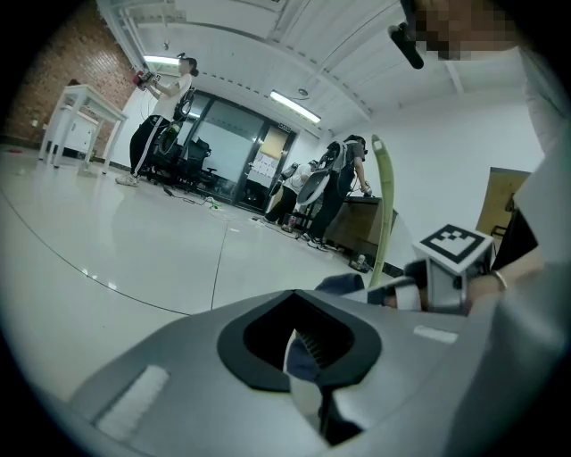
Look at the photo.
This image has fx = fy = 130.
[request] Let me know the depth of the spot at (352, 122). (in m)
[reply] 2.55 m
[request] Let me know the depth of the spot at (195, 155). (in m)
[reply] 2.13 m
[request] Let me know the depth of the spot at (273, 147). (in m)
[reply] 3.30 m
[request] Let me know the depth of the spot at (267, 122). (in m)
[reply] 3.11 m
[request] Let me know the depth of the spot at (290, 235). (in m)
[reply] 1.73 m
